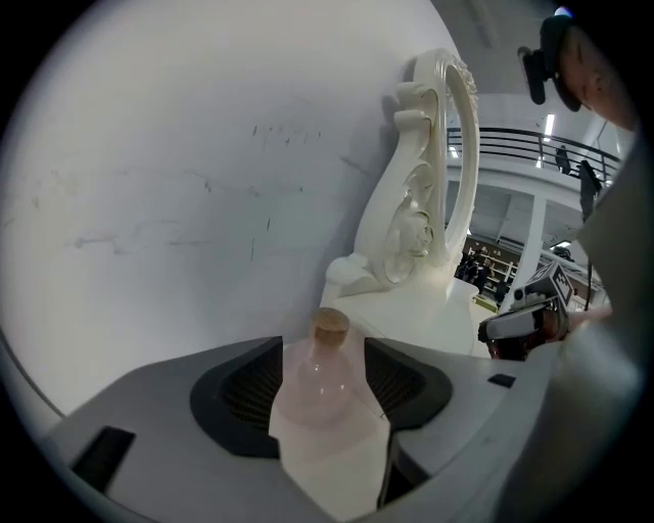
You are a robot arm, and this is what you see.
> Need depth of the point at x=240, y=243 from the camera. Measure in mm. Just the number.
142
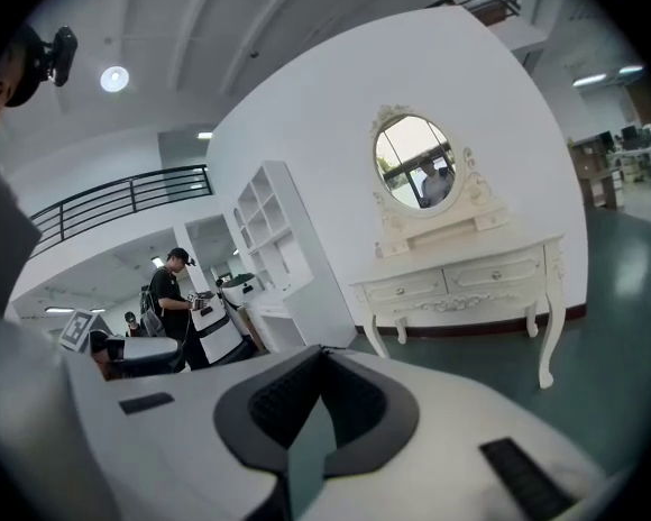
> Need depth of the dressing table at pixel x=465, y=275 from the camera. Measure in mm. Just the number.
555
